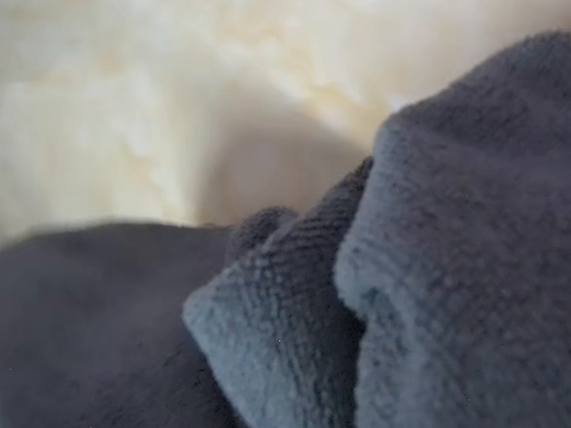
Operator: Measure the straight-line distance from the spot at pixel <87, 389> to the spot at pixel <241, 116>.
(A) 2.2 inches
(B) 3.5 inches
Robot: (B)
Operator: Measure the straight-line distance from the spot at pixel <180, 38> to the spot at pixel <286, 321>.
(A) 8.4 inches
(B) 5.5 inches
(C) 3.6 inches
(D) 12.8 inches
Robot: (B)
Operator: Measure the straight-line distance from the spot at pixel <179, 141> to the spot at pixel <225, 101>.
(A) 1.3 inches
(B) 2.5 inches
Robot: (A)
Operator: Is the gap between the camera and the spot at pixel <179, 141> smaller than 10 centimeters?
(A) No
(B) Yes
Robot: (A)
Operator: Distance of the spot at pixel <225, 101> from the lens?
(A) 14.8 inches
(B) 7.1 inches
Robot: (B)
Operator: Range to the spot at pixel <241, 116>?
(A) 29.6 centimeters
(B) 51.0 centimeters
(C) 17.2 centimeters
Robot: (C)
